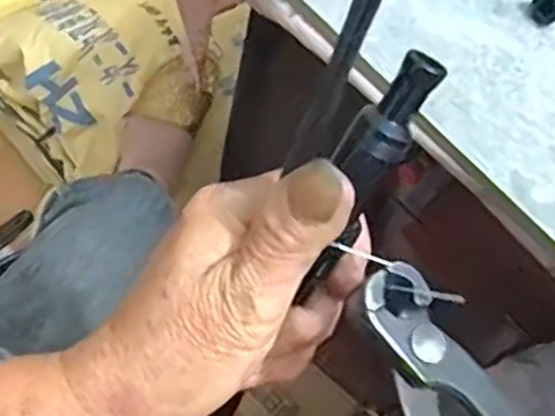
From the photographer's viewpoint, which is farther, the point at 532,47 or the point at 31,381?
the point at 532,47

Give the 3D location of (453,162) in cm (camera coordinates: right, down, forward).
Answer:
(9.0, -2.3, 38.2)

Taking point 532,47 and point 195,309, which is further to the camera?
point 532,47

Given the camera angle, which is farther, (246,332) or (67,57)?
(67,57)

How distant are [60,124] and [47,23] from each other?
0.139 metres

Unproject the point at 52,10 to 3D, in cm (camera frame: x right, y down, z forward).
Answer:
(-31.9, -27.8, 103.2)

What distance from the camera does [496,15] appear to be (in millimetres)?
417

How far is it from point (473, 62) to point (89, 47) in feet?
2.266

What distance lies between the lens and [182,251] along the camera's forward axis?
234 millimetres

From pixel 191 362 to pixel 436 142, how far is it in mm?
205

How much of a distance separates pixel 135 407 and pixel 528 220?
0.755 feet

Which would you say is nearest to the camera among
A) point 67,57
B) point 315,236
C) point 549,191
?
point 315,236

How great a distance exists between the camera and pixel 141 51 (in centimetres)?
100.3

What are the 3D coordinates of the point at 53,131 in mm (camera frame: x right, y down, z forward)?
(-315, -107, 1015)

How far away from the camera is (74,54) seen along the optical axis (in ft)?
3.226

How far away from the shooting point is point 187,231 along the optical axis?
0.237 metres

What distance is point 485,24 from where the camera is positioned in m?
0.414

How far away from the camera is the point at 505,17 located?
417 mm

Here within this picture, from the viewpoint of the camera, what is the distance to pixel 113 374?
22.8cm

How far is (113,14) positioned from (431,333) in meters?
0.903

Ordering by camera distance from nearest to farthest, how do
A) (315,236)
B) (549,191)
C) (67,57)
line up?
(315,236), (549,191), (67,57)

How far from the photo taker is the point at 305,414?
1.074 metres

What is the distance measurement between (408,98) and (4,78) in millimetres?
963
